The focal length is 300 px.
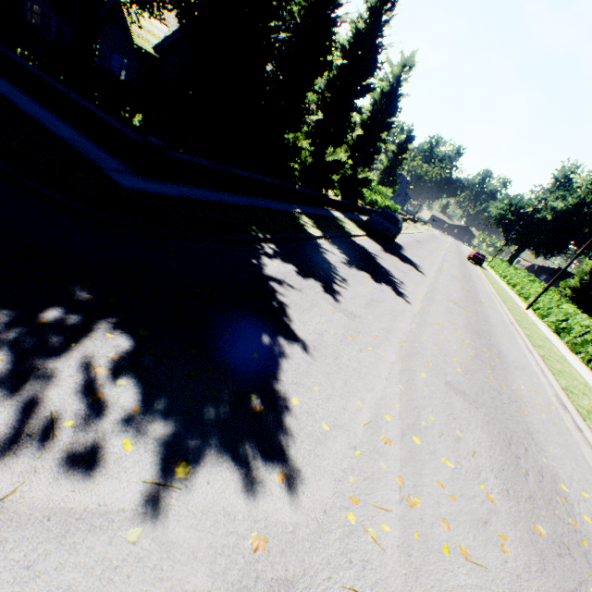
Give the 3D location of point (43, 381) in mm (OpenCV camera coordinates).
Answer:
(-2067, 699, 2418)

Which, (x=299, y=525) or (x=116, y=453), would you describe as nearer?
(x=116, y=453)

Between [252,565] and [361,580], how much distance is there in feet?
2.90

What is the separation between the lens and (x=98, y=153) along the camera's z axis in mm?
7719

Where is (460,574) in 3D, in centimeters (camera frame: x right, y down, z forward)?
(146, 249, 264)

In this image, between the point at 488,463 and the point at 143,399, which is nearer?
the point at 143,399

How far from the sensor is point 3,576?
1.53 m

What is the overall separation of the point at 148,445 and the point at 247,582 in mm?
1182

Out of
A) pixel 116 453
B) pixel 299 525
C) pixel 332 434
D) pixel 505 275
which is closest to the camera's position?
pixel 116 453

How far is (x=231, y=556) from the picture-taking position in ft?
6.63

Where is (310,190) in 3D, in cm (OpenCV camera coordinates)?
(80, -592, 1653)

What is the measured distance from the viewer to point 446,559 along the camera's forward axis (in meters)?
2.70

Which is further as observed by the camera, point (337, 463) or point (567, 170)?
point (567, 170)

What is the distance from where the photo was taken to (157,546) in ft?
6.22

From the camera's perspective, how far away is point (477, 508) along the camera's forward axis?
3398 millimetres

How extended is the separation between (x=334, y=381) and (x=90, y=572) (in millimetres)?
3055

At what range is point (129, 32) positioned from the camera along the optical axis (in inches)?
716

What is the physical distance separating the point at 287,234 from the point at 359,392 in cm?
621

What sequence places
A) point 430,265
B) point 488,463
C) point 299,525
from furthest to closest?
point 430,265 > point 488,463 > point 299,525

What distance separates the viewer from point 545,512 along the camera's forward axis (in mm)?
3875

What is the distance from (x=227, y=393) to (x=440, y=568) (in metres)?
2.49

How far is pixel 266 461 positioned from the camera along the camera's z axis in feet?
8.92

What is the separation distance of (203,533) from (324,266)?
283 inches
